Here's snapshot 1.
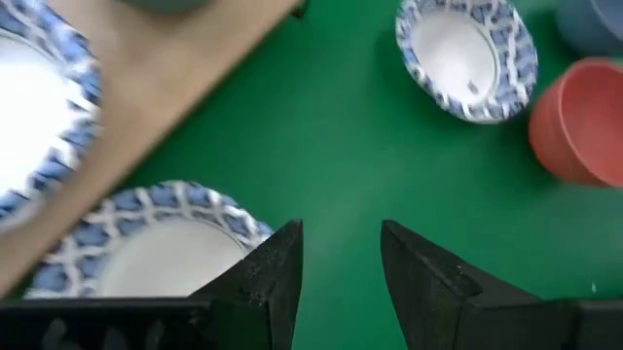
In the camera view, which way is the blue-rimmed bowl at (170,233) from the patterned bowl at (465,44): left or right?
left
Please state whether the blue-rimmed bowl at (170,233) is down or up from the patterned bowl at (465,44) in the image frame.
down
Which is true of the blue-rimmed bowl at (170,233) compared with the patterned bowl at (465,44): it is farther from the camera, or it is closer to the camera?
closer
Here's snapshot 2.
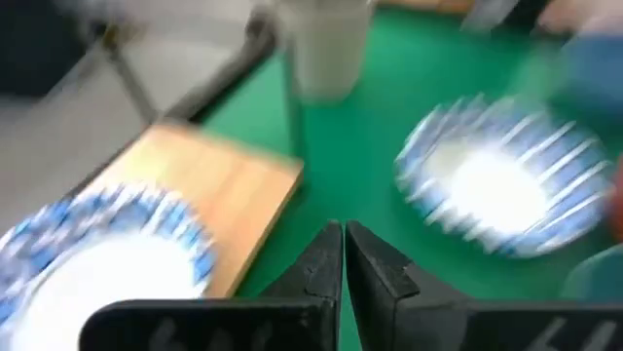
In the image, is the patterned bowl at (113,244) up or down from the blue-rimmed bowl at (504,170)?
down
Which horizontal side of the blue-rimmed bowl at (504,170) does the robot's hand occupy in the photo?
left
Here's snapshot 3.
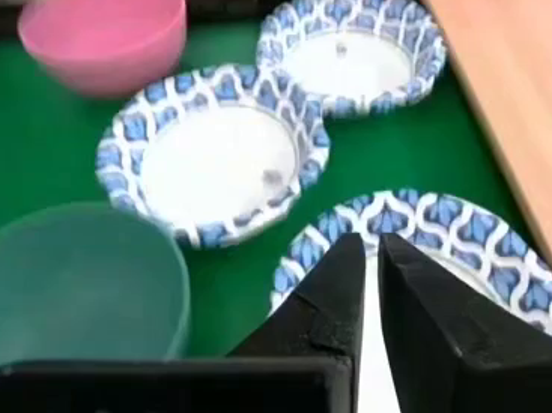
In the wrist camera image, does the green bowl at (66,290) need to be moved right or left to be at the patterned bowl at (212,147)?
right
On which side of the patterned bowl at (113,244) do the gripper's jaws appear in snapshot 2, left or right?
right
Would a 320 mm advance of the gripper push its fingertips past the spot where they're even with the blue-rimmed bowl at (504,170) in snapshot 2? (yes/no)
yes
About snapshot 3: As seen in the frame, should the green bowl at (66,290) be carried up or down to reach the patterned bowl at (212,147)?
up
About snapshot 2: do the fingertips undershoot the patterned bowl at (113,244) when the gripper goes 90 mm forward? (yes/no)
yes
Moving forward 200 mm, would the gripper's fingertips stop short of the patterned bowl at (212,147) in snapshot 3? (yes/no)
yes
